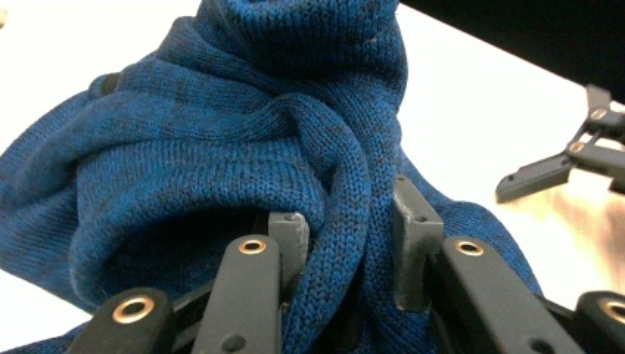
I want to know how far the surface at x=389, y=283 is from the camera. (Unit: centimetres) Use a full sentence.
The surface at x=389, y=283 appears at a camera distance of 8.3 centimetres.
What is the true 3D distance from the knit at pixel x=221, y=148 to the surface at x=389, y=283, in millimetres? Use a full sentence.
The actual distance between the knit at pixel x=221, y=148 and the surface at x=389, y=283 is close to 60 millimetres.
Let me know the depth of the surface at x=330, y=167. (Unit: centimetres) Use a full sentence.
The camera is separated from the surface at x=330, y=167 by 8.9 centimetres.
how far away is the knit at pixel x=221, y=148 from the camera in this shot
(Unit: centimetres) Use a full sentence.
The knit at pixel x=221, y=148 sits 9.3 centimetres from the camera.
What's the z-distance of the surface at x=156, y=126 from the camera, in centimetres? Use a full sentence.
The surface at x=156, y=126 has a depth from the camera of 9.4 centimetres.
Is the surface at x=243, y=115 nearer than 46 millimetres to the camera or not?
No.
